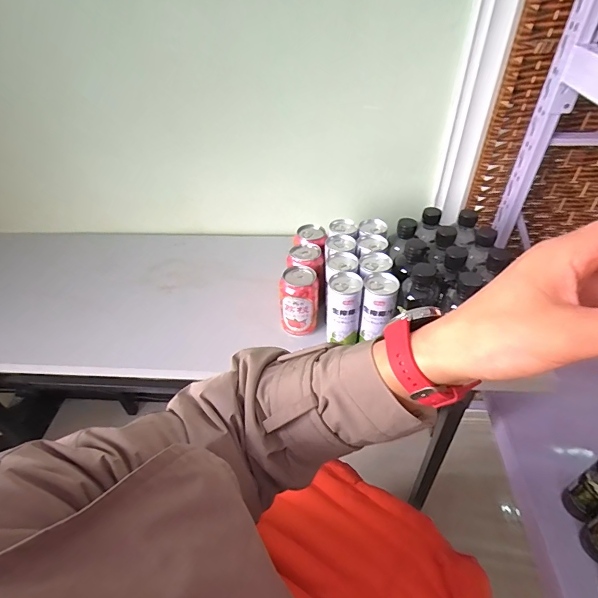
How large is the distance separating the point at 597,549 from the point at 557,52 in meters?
0.792

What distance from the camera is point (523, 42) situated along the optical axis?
0.646 meters

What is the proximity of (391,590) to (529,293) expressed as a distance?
1.770 ft

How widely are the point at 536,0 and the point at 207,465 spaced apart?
0.814 meters

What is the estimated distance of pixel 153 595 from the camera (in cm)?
16.9

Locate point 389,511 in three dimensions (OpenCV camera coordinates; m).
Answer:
(0.149, 0.352, 0.634)

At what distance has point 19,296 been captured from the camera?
0.872 meters

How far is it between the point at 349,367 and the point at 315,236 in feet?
1.605

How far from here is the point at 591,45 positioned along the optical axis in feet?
1.911

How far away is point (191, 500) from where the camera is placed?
0.689 ft

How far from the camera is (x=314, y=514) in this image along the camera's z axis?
0.583 m

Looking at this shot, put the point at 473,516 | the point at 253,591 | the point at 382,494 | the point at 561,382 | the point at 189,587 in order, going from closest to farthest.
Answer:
the point at 189,587 → the point at 253,591 → the point at 382,494 → the point at 561,382 → the point at 473,516

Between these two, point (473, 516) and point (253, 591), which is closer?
point (253, 591)

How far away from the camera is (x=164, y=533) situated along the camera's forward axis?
0.626ft

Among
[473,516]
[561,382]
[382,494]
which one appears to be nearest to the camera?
[382,494]

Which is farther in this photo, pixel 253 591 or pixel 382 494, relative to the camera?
pixel 382 494

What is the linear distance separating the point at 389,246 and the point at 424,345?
0.444 m

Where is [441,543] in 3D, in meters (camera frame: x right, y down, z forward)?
(0.227, 0.388, 0.608)

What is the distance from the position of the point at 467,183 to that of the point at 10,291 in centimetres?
102.7

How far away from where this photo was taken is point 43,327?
99.5 centimetres

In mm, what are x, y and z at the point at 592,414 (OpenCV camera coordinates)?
(583, 230, 759)

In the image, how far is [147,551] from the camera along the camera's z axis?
0.596 feet

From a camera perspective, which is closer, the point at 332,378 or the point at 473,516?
the point at 332,378
